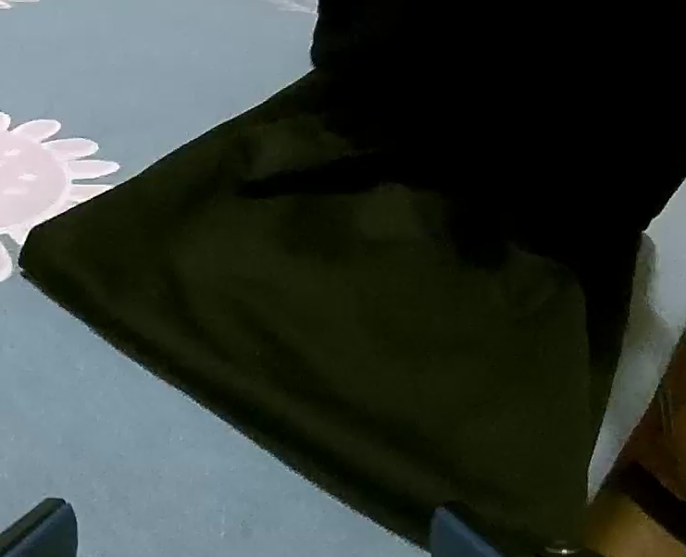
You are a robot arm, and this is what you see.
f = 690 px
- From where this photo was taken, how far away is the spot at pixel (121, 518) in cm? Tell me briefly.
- 16.6 cm from the camera.
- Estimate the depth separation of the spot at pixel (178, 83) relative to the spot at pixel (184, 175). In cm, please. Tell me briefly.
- Around 12.5 cm deeper.
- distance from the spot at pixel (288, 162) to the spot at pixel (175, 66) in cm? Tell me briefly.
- Somewhere around 17.5 cm.
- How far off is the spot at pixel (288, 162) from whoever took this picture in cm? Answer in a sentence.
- It's roughly 29.5 cm from the lens.
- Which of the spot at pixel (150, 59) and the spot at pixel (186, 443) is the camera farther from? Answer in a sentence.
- My answer is the spot at pixel (150, 59).
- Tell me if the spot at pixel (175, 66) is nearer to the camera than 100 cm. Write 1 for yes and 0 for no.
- 1
